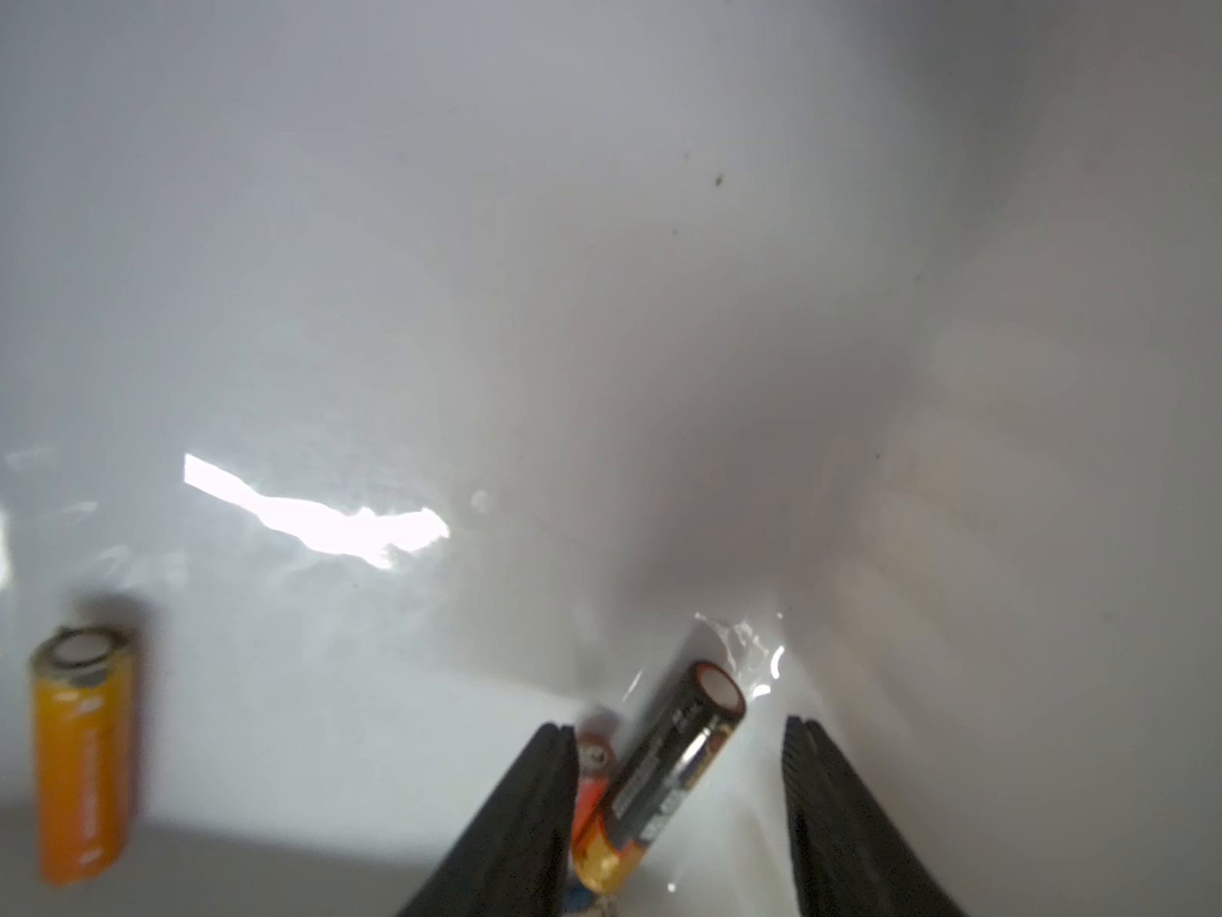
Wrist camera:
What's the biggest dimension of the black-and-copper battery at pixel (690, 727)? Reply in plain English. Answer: Roughly 2.1 inches.
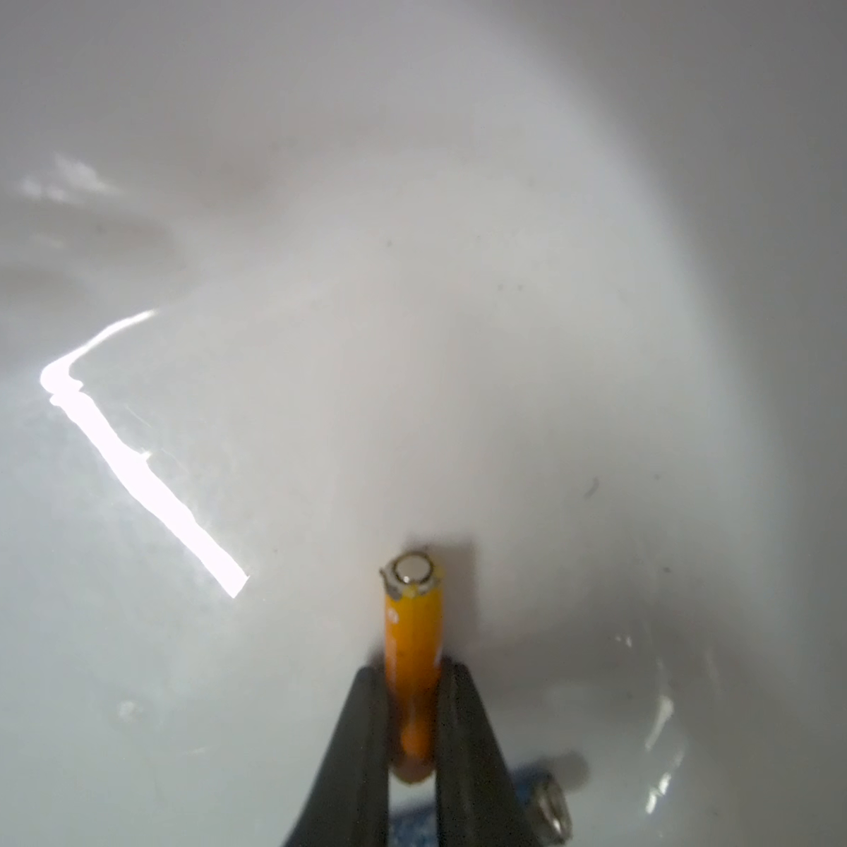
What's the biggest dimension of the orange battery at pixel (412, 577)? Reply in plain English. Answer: Roughly 1.6 inches.
